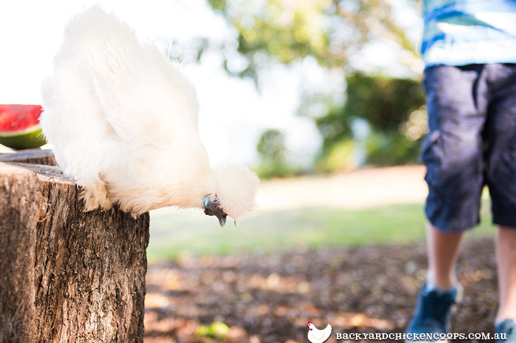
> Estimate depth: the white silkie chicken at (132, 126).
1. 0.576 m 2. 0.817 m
2
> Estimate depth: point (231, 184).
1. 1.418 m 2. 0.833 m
2
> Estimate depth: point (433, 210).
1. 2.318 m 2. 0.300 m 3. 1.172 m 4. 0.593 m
3
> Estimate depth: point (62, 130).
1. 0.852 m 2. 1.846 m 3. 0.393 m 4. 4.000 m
1
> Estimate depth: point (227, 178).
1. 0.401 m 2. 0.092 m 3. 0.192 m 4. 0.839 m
4
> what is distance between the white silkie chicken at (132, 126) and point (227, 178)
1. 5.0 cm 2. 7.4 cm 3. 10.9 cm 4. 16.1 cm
4
